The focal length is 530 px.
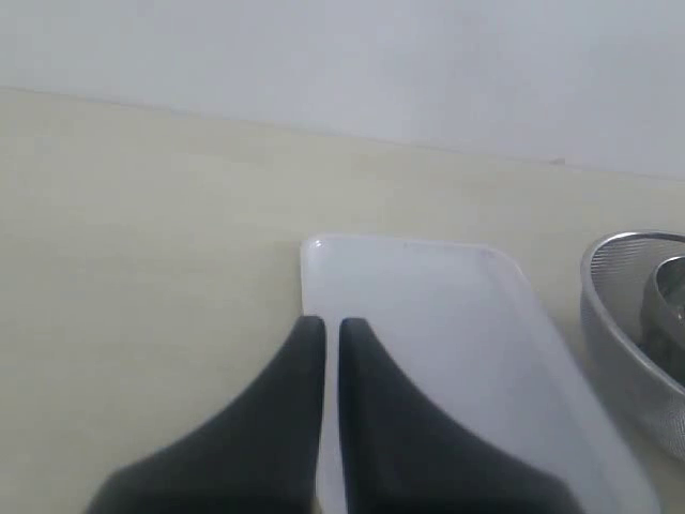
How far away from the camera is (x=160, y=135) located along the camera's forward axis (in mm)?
603

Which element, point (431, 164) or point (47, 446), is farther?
point (431, 164)

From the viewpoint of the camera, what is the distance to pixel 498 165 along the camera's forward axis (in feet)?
2.217

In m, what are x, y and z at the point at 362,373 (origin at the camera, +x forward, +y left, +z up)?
(0.089, -0.004, -0.024)

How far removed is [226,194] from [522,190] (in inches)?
13.60

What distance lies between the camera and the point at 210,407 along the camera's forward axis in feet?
1.018

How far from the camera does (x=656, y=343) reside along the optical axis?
35.7cm

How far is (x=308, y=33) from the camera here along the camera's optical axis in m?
0.610

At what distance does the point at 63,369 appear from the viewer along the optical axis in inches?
12.52

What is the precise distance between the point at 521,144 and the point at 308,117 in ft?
0.914

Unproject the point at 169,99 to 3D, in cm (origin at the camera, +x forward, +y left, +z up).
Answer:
(66.1, 21.2, 16.7)

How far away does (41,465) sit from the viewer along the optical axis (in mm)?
268

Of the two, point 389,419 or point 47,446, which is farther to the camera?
point 47,446

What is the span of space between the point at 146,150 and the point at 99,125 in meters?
0.079

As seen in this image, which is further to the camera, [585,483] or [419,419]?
[585,483]

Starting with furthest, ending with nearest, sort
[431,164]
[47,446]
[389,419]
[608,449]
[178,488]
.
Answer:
[431,164], [608,449], [47,446], [389,419], [178,488]

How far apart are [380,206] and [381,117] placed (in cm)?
17.3

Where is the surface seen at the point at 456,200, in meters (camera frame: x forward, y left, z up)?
(0.577, -0.128, 0.035)

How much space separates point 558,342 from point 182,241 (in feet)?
1.010

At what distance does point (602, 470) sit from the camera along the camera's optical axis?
0.311 m

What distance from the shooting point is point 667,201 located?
65.6 cm

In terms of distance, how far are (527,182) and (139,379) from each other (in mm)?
500

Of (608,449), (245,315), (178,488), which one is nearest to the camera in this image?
(178,488)
